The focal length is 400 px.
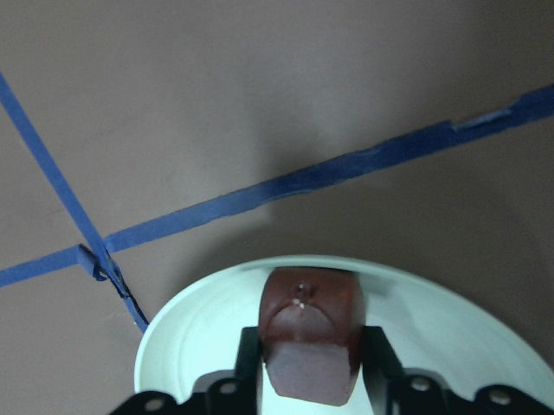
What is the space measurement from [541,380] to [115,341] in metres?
0.213

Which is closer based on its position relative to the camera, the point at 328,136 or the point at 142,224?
the point at 328,136

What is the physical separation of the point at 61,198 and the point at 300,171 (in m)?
0.125

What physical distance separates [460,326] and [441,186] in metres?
0.058

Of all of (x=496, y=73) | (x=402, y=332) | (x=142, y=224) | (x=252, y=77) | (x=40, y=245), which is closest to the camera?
(x=496, y=73)

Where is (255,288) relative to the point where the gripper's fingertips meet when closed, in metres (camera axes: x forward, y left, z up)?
(0.017, 0.023, 0.022)

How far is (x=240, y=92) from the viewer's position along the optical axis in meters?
0.158

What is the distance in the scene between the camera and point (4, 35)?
174 mm

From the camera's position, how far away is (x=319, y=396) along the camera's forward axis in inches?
5.96

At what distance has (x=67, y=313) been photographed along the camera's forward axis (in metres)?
0.235

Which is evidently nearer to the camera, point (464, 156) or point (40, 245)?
point (464, 156)

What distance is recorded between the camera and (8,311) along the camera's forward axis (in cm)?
25.0

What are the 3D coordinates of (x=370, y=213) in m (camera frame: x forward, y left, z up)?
(0.163, -0.037, -0.002)

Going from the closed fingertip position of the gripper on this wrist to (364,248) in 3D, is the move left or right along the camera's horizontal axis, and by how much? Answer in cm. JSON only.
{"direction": "right", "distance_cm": 2.4}

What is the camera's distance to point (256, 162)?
168 mm

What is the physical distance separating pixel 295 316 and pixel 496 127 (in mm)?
95

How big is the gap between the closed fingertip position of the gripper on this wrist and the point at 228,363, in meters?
0.063

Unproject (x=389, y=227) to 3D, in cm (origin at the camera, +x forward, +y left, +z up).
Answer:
(16.4, -4.5, -0.8)

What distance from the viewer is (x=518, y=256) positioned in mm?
155

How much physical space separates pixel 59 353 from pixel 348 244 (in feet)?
0.661

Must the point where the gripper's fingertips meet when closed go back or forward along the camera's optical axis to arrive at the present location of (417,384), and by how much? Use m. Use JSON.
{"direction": "back", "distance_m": 0.049}

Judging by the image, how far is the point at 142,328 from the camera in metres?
0.225

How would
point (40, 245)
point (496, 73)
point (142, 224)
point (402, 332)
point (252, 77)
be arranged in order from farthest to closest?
point (40, 245), point (142, 224), point (402, 332), point (252, 77), point (496, 73)

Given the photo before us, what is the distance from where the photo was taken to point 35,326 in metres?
0.248

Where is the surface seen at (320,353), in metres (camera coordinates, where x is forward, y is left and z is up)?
(0.137, -0.014, -0.049)

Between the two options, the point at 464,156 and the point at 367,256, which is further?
the point at 367,256

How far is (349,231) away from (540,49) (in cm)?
9.1
